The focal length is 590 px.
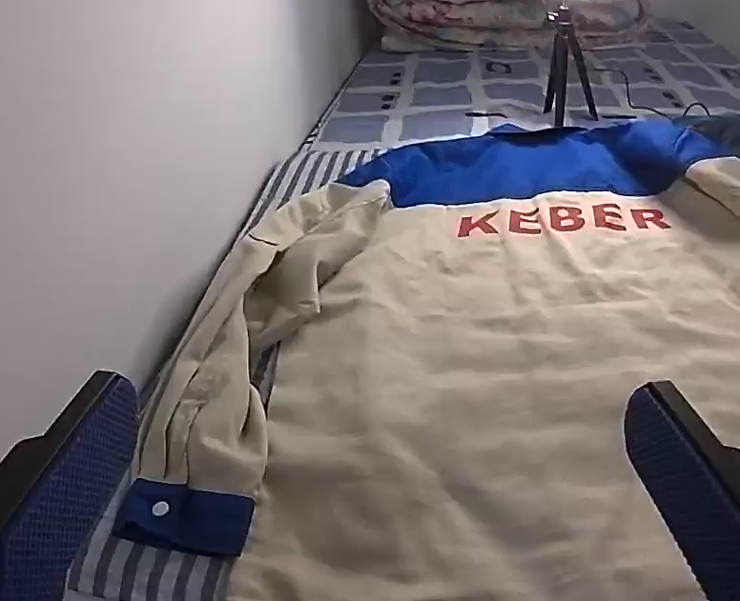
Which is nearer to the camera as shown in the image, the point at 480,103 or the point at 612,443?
the point at 612,443

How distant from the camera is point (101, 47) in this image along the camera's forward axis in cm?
41.5

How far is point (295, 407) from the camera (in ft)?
1.542

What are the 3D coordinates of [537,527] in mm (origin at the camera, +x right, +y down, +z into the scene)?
(111, 157, 371)

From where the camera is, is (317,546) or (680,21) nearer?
(317,546)

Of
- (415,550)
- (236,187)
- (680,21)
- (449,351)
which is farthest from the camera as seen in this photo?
(680,21)

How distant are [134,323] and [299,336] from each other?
152mm

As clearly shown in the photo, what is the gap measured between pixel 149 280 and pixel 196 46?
256mm

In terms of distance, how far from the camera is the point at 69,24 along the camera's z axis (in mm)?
369

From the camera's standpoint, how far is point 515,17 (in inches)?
48.28

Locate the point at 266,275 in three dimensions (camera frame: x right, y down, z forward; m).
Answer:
(-0.105, -0.024, 0.593)

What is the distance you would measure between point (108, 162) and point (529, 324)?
390 millimetres

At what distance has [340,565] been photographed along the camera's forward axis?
14.16 inches

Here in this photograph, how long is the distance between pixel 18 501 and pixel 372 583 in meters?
0.314

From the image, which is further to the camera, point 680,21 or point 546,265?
point 680,21

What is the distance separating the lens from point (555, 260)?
57.4 centimetres

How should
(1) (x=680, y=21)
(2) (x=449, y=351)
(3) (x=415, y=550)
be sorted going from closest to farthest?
(3) (x=415, y=550)
(2) (x=449, y=351)
(1) (x=680, y=21)

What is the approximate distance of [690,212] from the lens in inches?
23.29

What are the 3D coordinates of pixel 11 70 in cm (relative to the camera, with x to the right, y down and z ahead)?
(-24.2, -14.5, 32.1)

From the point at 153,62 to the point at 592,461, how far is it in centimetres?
50.4

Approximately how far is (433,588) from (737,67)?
4.488 ft

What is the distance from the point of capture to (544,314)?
1.704 feet

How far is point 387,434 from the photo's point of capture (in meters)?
0.439
